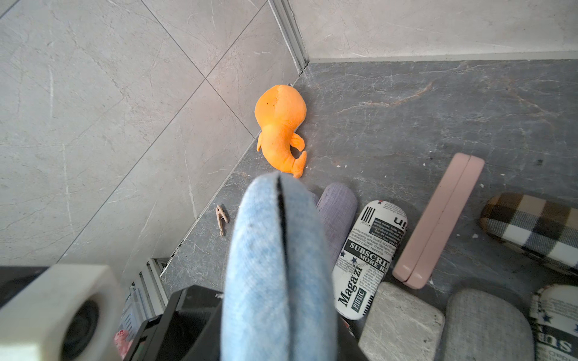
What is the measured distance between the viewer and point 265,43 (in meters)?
0.58

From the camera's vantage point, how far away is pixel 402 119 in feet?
1.25

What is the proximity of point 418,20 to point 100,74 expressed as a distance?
0.62 m

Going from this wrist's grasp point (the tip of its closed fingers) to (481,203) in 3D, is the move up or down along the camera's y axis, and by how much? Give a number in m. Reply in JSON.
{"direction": "up", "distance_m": 0.023}

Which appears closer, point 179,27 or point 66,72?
point 66,72

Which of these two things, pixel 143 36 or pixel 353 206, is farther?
pixel 143 36

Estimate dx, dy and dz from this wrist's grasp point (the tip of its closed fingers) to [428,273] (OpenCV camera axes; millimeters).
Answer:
(157, 40, 117)

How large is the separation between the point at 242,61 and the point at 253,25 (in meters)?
0.09

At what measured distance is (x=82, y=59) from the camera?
0.35 meters

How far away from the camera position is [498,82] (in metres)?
0.33

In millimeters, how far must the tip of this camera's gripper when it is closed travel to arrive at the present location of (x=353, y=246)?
227

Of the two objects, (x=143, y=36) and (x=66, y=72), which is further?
(x=143, y=36)

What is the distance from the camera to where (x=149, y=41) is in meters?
0.41

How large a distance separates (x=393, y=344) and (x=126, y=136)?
560 millimetres

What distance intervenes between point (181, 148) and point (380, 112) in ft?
1.54

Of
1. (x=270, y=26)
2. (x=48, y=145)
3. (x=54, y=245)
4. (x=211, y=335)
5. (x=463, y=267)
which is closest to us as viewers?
(x=211, y=335)

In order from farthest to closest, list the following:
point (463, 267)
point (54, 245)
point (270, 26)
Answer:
point (270, 26)
point (54, 245)
point (463, 267)

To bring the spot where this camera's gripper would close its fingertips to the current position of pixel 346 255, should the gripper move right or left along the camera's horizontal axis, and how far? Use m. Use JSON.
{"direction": "right", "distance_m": 0.097}

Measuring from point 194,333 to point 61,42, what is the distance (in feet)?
1.63

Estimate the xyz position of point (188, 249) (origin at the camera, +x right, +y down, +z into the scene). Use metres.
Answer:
(-0.224, 0.160, 0.507)

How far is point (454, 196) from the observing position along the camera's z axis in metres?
0.23

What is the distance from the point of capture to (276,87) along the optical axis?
47.5 centimetres

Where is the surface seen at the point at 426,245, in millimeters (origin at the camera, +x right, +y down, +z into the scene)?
(162, 66, 221)

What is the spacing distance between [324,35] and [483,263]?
22.74 inches

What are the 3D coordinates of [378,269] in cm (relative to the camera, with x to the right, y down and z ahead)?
(13.1, 10.8, 26.4)

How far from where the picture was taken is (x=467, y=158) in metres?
0.24

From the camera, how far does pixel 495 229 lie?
229 millimetres
